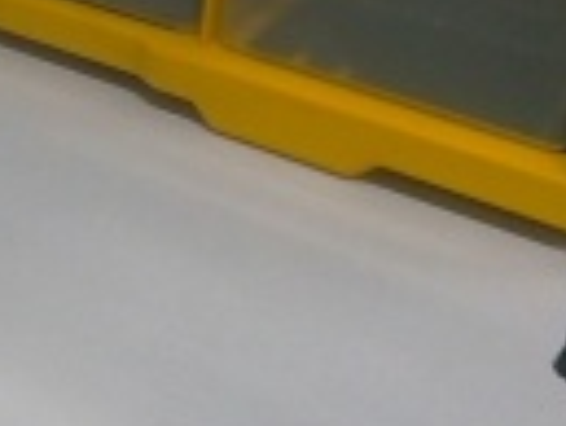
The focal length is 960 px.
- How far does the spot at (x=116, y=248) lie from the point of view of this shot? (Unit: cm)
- 26.5 cm
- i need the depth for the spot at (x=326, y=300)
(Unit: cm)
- 26.2 cm
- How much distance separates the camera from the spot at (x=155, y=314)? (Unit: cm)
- 24.7 cm
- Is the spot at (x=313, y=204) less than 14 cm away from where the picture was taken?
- No
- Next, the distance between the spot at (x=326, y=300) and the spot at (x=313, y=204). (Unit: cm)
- 4.4 cm
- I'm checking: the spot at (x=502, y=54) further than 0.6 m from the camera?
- No
